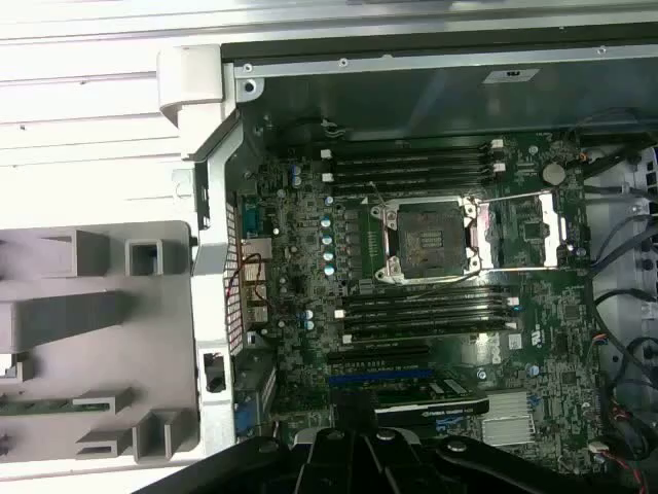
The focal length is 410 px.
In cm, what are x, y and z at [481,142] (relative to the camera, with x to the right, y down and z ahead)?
(13.8, -9.9, 36.3)

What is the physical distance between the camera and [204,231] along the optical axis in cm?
22.2

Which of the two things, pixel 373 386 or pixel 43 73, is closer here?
pixel 373 386

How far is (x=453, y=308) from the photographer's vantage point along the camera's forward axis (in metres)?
0.36

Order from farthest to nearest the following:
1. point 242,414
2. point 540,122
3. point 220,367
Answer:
point 540,122
point 242,414
point 220,367

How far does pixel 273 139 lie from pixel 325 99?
0.08 meters

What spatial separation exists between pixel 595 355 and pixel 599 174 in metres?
0.17

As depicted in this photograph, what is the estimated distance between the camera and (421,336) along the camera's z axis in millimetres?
357

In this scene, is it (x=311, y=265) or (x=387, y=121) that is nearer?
(x=387, y=121)

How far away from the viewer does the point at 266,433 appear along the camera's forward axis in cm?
26.8

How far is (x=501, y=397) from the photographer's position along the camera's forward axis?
0.35 meters

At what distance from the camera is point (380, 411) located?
0.934 feet

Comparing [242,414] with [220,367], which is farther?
[242,414]

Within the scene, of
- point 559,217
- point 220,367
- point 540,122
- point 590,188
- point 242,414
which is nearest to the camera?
point 220,367

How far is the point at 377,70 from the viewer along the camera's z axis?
0.21m

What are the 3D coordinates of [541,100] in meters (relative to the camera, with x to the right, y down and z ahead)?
(0.157, -0.112, 0.295)

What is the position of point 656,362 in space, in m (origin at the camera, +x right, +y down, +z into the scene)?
(0.304, 0.101, 0.372)

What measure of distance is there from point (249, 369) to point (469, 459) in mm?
208

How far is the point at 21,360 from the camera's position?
35.2 cm

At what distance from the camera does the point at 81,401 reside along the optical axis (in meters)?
0.34

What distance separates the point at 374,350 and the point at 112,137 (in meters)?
0.31

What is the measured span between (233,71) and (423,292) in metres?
0.24

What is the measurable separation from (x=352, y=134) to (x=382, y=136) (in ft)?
0.10
